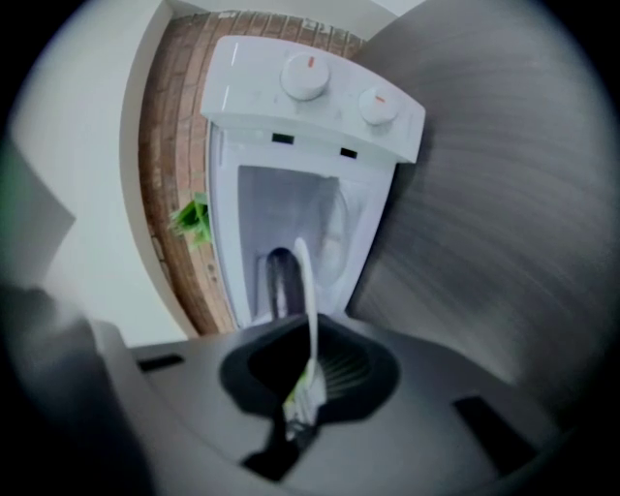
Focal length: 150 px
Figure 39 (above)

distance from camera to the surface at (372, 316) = 9.7 inches
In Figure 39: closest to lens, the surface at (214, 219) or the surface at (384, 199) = the surface at (214, 219)
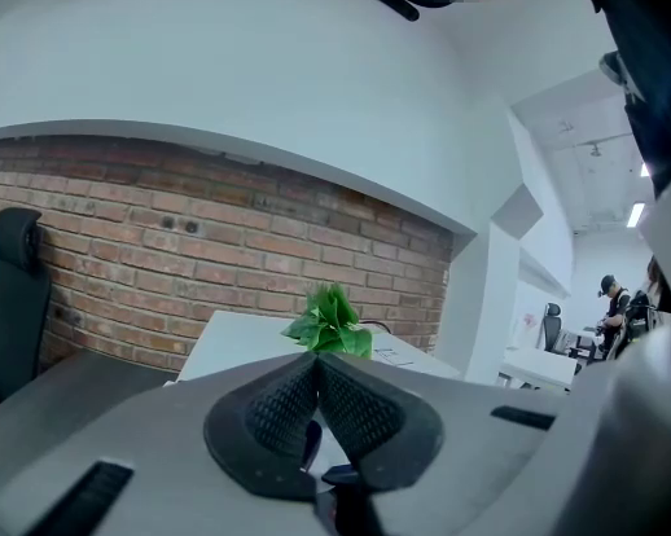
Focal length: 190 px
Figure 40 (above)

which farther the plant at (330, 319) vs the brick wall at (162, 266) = the brick wall
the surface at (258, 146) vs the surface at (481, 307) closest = the surface at (258, 146)
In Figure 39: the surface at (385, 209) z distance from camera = 8.9 inches
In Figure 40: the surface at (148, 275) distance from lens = 15.9 inches
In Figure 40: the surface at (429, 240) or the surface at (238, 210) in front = the surface at (238, 210)
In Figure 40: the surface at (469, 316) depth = 30.1 inches
